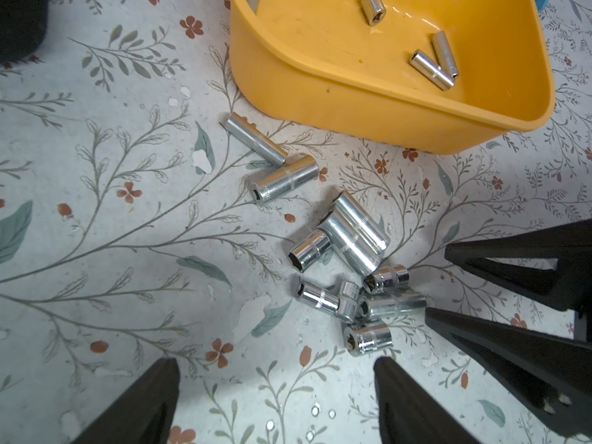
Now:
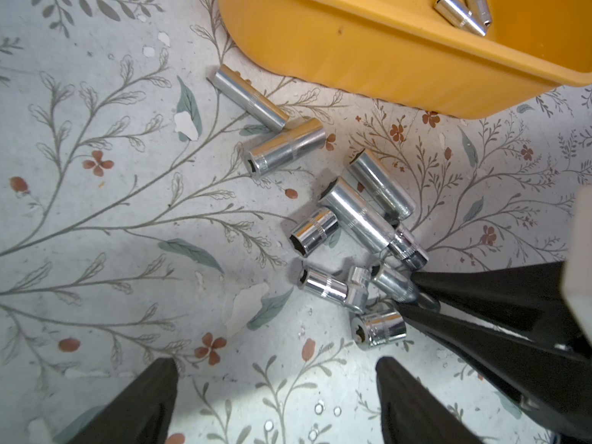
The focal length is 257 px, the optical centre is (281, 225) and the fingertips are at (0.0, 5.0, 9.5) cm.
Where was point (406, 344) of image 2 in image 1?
[393, 352]
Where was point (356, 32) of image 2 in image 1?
[340, 92]
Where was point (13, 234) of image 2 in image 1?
[58, 250]
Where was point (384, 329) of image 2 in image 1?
[373, 338]
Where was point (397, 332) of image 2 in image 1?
[385, 340]
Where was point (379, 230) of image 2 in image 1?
[366, 254]
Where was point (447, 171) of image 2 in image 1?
[426, 199]
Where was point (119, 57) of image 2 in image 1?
[148, 106]
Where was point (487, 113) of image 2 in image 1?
[458, 149]
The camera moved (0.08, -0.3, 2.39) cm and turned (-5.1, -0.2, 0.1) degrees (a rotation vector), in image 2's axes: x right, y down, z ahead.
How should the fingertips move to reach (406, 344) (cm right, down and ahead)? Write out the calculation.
In image 1: (393, 352)
Lens distortion: small, but non-square pixels can throw off triangulation
Depth by eye ≈ 16.2 cm
Right of the camera ≈ 8.0 cm
Down from the camera ≈ 7.0 cm
Offset = (right, down, depth) - fingertips = (8.0, 7.0, 16.2) - (0.0, 5.0, 9.5) = (8.0, 2.0, 6.7) cm
Between the fingers? no
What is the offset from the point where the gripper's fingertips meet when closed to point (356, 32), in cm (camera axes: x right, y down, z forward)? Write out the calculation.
In image 1: (340, 92)
Lens distortion: small
With the camera's turn undone = (340, 92) rotated by (5.1, 0.2, -0.1) degrees = (344, 61)
Shift in y = 61 - 32 = 29 px
Pixels from centre = 61 - 225 = -164 px
Depth = (focal length × move down - pixels from centre × move ahead) / shift = (257 × (-0.3) - (-164) × 2.39) / 29 = (-77.1 - (-391.96)) / 29 = 314.86 / 29 = 10.9 cm
Right of the camera ≈ 3.2 cm
Down from the camera ≈ -7.7 cm
Offset = (right, down, depth) - fingertips = (3.2, -7.7, 10.9) - (0.0, 5.0, 9.5) = (3.2, -12.7, 1.4) cm
Between the fingers? no
